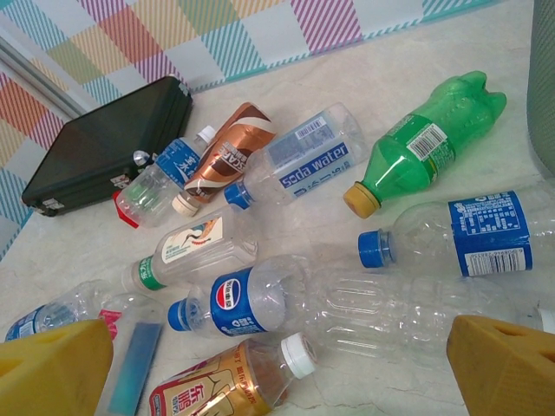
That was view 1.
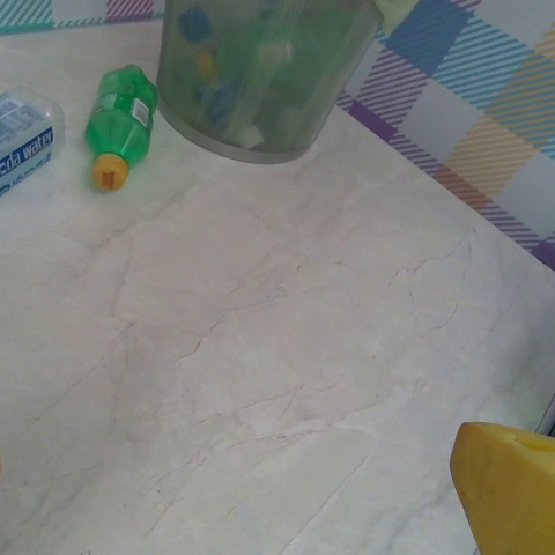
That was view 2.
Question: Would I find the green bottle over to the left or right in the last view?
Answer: left

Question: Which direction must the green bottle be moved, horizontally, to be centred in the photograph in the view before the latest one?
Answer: left

